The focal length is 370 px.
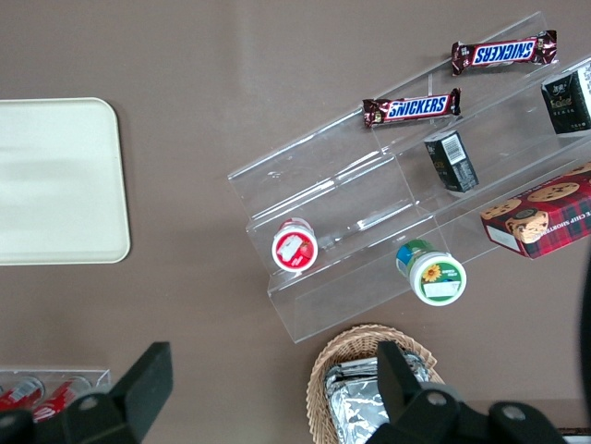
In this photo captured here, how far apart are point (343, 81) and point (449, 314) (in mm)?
400

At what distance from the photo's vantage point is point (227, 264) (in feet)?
1.922

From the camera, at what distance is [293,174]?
553 millimetres

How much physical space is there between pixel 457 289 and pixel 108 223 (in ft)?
1.664

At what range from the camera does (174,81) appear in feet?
1.760

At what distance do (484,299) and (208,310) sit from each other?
0.445 meters

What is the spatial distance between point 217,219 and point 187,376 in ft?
0.905

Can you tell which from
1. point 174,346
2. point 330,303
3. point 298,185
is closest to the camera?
point 330,303

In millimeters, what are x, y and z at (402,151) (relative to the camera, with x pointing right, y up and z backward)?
(150, 101, -543)

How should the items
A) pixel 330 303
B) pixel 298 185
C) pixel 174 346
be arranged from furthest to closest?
pixel 174 346 → pixel 298 185 → pixel 330 303

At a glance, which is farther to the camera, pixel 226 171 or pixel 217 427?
pixel 217 427

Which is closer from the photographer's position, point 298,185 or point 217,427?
point 298,185

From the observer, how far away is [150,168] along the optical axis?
0.560m

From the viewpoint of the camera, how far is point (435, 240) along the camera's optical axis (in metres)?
0.460

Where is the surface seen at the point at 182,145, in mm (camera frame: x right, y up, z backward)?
(-179, 111, -552)

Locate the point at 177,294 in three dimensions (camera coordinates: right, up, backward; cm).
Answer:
(-20.0, -12.2, -59.6)

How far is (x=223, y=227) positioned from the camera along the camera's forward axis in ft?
1.880

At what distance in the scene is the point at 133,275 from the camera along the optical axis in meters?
0.591

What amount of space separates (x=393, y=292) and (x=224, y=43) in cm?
42.1

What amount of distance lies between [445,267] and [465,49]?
0.317 m

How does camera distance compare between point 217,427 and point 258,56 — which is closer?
point 258,56

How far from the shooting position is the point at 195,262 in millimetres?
585

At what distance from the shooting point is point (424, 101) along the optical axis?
1.628 ft
